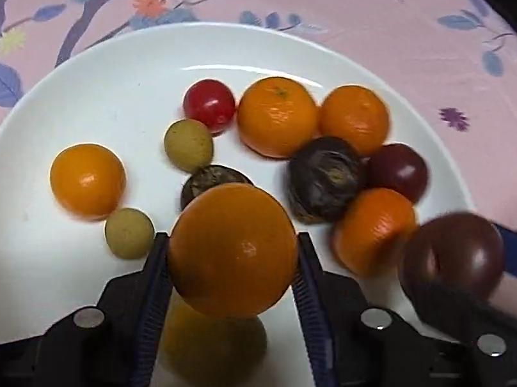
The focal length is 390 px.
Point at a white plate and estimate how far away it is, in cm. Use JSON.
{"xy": [83, 105], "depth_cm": 20.8}
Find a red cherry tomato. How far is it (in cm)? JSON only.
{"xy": [210, 105], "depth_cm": 20.8}
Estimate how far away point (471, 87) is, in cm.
30.3
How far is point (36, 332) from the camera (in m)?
0.137
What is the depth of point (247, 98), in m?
0.207
